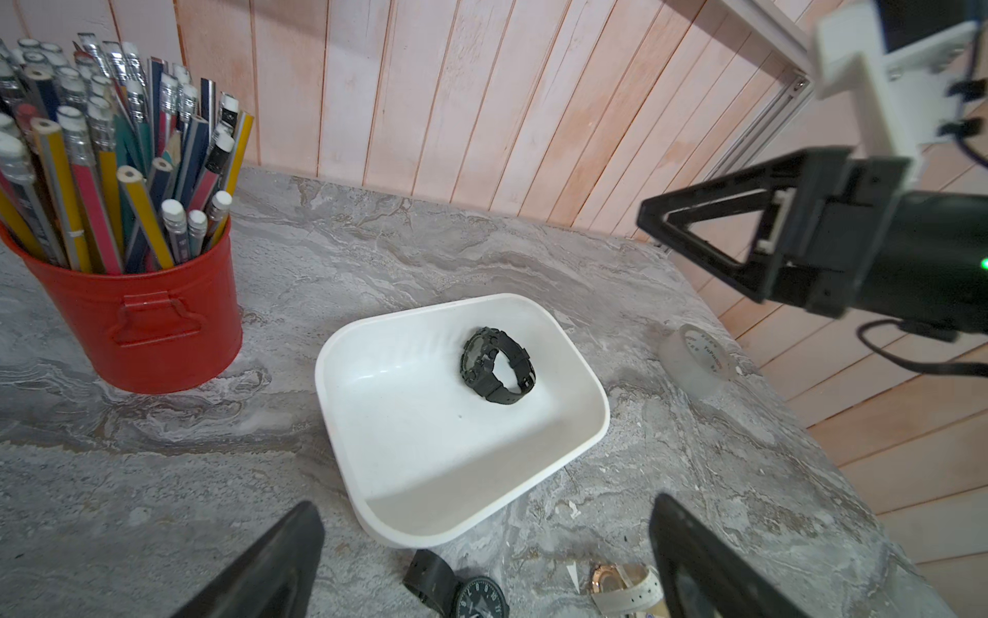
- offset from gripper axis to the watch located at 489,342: Right by 3 millimeters; down by 81 millimeters.
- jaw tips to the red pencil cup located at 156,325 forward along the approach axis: 119 millimeters.
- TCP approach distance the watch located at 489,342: 220 millimeters.
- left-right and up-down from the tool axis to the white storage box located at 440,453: Left by 38 millimeters; down by 145 millimeters.
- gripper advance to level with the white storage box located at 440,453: 153 millimeters.
